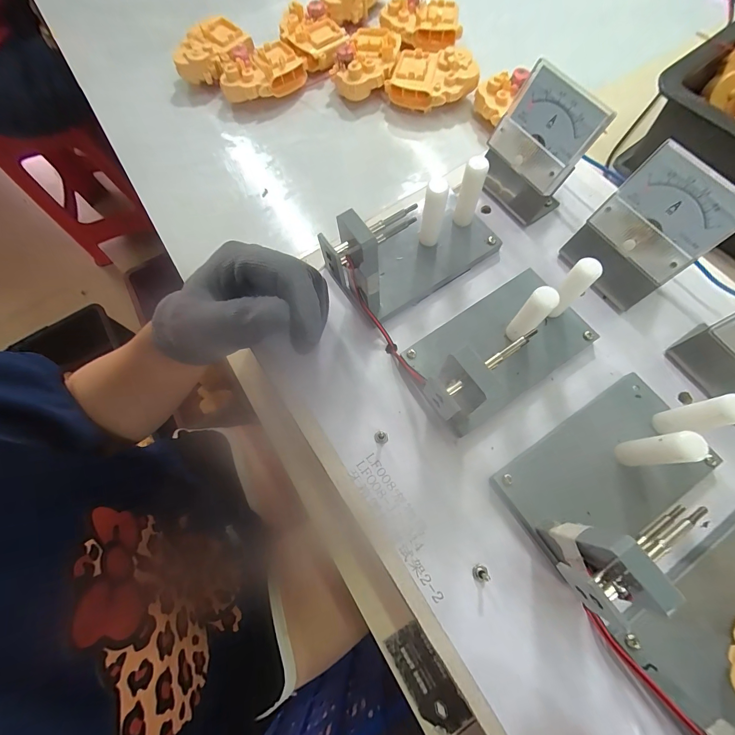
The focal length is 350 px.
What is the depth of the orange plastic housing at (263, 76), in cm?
42.5
